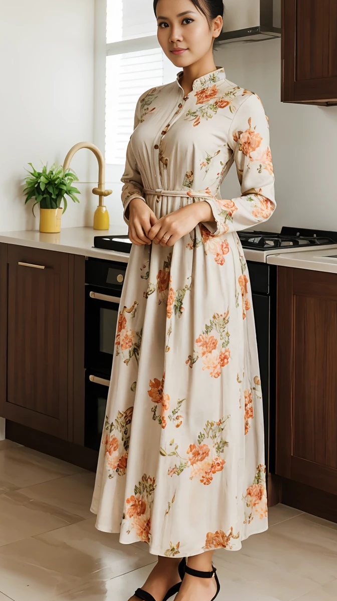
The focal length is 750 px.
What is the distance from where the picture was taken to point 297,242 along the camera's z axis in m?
2.63

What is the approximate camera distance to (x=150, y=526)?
1.85m

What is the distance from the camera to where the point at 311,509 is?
264cm

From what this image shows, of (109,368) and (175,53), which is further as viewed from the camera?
(109,368)

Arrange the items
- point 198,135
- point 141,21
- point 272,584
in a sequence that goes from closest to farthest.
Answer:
point 198,135
point 272,584
point 141,21

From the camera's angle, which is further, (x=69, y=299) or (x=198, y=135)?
(x=69, y=299)

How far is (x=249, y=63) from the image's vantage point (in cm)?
299

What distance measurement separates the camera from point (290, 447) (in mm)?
2512

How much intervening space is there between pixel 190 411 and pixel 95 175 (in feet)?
6.98

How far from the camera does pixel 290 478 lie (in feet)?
8.33

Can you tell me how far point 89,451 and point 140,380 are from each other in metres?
1.27

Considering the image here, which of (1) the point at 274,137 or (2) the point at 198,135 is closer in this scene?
(2) the point at 198,135

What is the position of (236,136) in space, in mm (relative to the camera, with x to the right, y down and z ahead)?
(163, -395, 1806)

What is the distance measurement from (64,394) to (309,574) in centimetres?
122

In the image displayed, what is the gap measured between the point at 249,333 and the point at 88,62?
2.16 metres

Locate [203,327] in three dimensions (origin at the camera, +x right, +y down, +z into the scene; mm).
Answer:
(84, 64, 1819)

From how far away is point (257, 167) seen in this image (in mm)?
1805

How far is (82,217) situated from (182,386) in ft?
6.57

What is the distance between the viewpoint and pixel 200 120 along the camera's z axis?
1805mm

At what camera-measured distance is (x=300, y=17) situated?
2491mm

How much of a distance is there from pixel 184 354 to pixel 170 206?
1.20 ft

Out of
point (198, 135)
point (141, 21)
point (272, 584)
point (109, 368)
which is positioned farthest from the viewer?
point (141, 21)

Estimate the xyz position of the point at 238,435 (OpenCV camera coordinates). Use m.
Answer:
(0.17, 0.33, 1.88)
